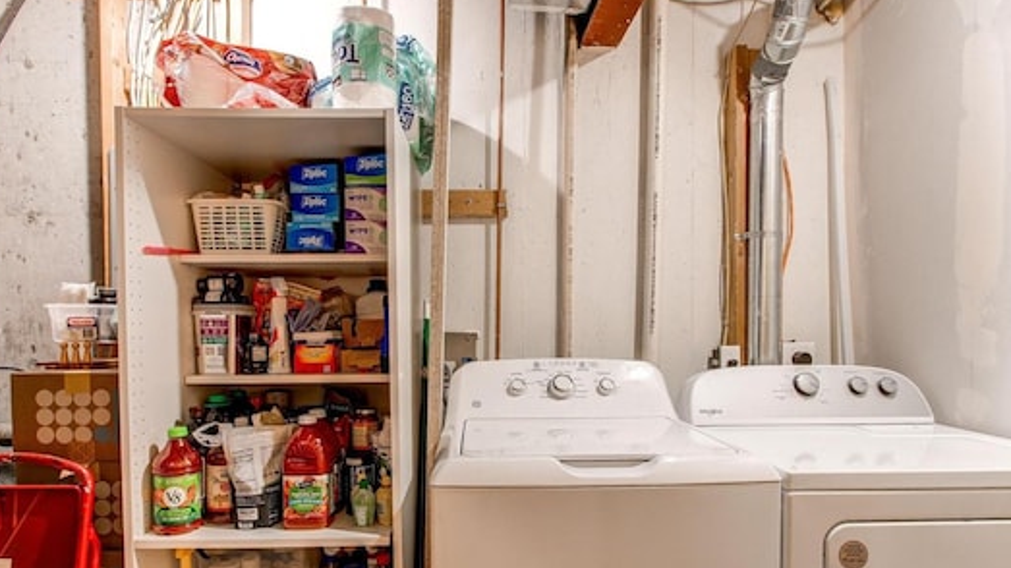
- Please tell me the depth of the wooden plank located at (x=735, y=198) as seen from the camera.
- approx. 6.7 ft
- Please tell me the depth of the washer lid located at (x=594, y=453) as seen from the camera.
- approx. 4.3 ft
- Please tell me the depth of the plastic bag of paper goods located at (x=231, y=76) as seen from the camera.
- approx. 4.8 ft
